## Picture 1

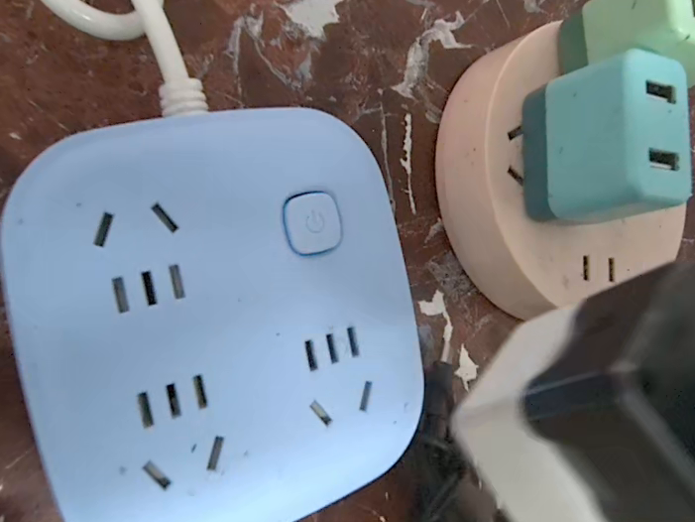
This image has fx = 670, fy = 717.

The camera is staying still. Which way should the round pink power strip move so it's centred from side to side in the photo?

left

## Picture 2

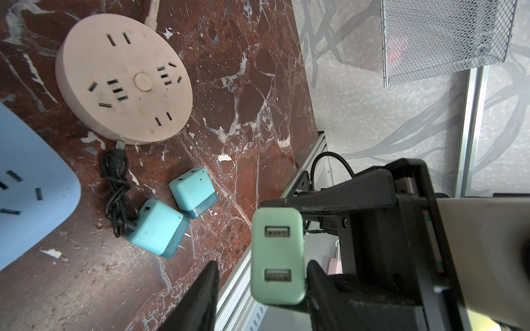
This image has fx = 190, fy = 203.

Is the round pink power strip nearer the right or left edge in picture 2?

left

